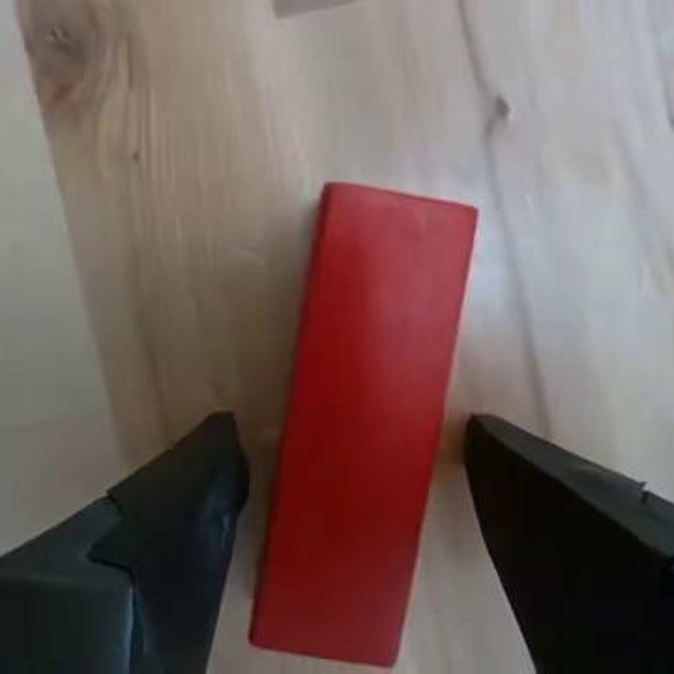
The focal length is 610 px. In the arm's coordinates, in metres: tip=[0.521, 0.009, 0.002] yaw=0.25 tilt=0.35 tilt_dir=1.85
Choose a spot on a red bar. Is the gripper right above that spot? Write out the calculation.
Red bar: at (369, 412)
Going straight down, the gripper lands at: (360, 445)
Offset right in the image ≈ 0.001 m
Offset up in the image ≈ 0.007 m
Image right, in the arm's axes = (cos(yaw), sin(yaw)) = (cos(0.25), sin(0.25)) = (0.969, 0.247)
Image up, in the arm's axes = (-sin(yaw), cos(yaw)) = (-0.247, 0.969)
Move = offset right * image right + offset up * image up = 0.001 * (0.969, 0.247) + 0.007 * (-0.247, 0.969) = (-0.001, 0.007) m
Target = tip + move = (0.521, 0.009) + (-0.001, 0.007) = (0.520, 0.016) m
Distance to move = sqrt((-0.001)^2 + 0.007^2) = 0.007 m
Lined up (within 0.02 m)? 0.007 < 0.02, so yes
